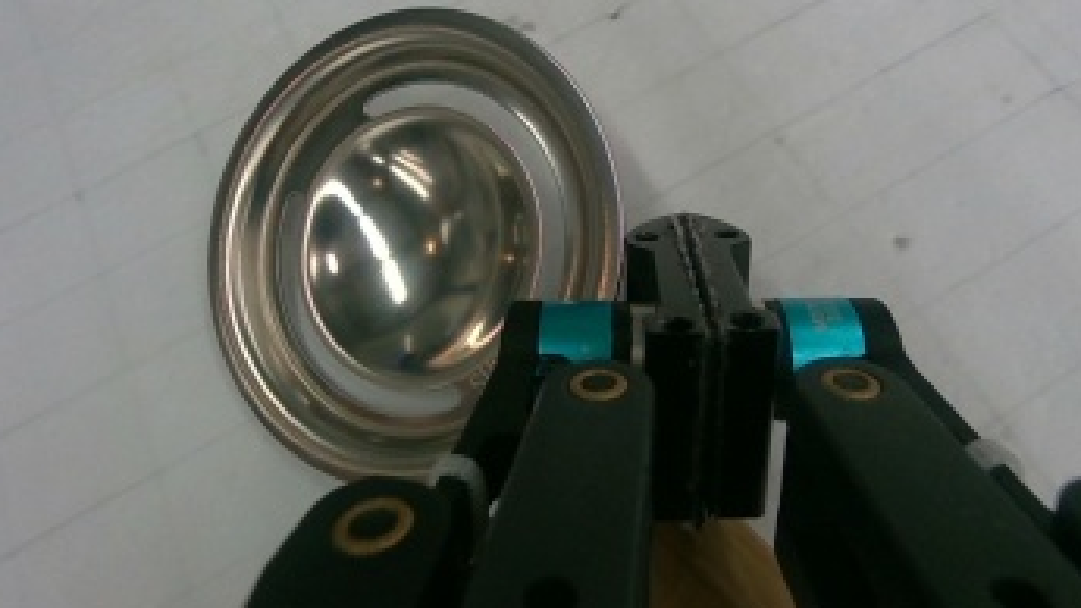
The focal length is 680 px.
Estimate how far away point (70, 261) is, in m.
0.125
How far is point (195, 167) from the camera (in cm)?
13.0
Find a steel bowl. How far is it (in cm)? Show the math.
Pixel: (418, 202)
Edge pixels: (239, 386), (563, 72)
Apparent size = sqrt((563 - 239)^2 + (386 - 72)^2) = 451 px
Actual size: about 7.1 cm
Distance from the camera = focal length * actual size / apparent size = 680 * 7.1 / 451 = 10.7 cm
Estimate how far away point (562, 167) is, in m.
0.109
